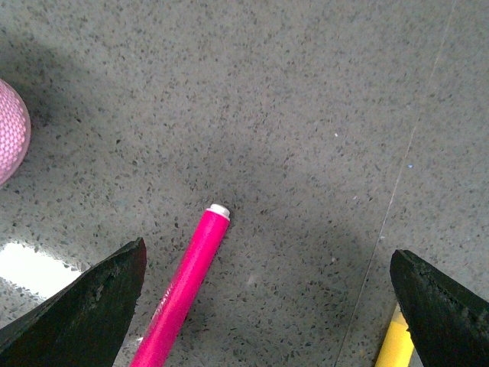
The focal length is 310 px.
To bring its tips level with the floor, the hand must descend 79 millimeters.
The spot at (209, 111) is 0 millimeters above the floor.
